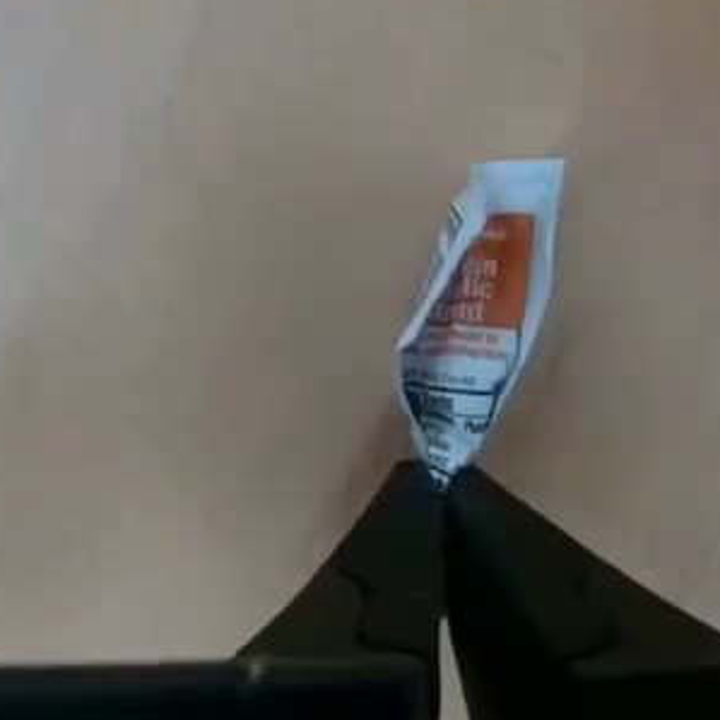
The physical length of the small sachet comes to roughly 40 millimeters.
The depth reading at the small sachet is 98 millimeters.
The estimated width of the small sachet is 15 millimeters.
